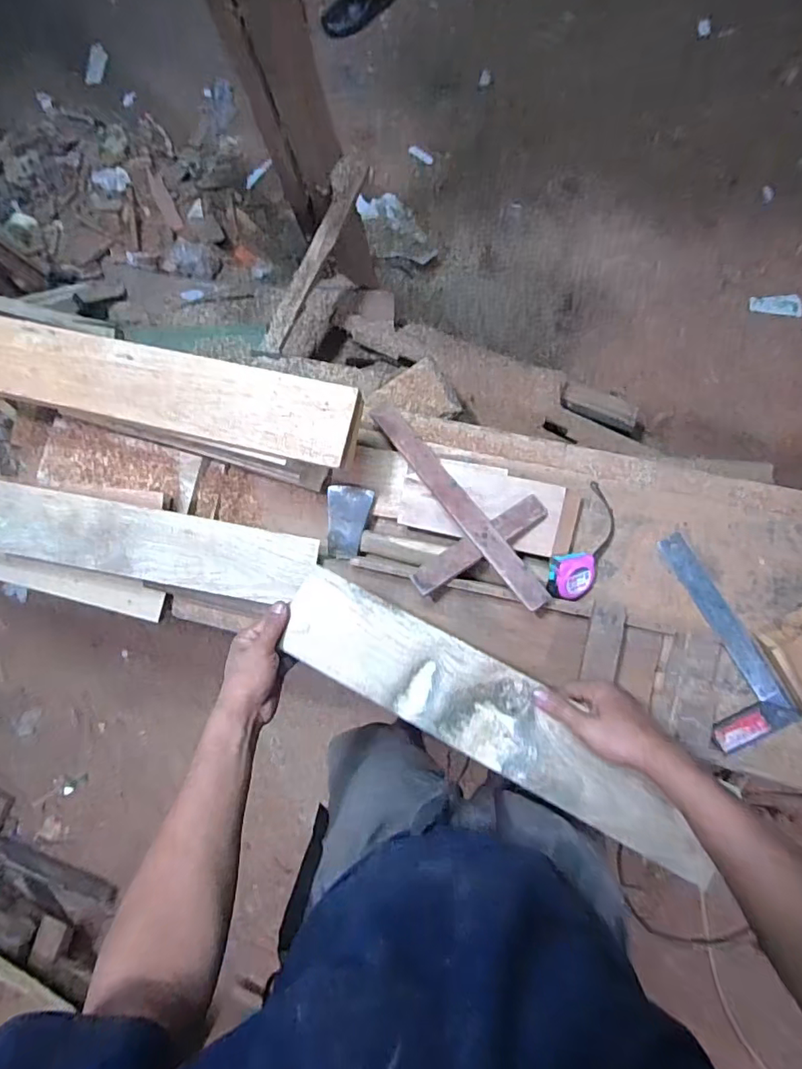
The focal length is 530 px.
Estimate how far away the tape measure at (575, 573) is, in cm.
77.8
